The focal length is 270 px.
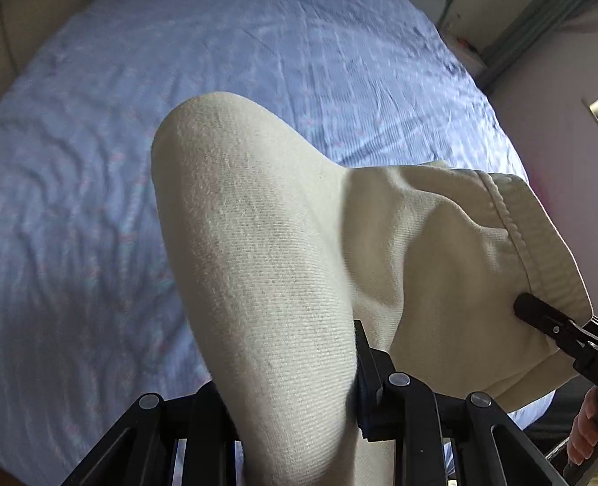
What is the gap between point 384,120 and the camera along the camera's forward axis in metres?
0.526

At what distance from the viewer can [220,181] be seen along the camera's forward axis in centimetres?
7.5

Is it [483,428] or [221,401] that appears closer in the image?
[483,428]

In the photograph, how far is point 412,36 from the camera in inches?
33.36

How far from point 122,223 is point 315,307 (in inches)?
12.95

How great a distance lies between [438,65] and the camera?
79.9 cm

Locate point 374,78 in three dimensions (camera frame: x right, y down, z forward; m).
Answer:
(0.183, -0.421, 0.584)

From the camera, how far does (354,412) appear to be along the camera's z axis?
0.071 metres

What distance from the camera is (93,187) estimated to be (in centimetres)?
31.2

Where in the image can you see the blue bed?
(73,180)

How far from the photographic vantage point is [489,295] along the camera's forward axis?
115mm

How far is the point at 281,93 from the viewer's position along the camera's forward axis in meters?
0.466

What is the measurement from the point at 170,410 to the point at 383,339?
3.71 inches

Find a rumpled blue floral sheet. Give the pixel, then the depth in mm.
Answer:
(128, 99), 379 mm

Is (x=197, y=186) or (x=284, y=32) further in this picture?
(x=284, y=32)

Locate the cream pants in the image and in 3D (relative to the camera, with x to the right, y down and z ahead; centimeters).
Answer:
(272, 243), at (-0.7, 0.0, 7.4)

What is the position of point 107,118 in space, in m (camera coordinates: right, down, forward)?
(-0.338, -0.222, 0.357)

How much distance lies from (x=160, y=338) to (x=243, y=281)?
0.277m

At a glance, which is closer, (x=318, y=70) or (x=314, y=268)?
(x=314, y=268)

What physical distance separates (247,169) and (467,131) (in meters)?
0.829
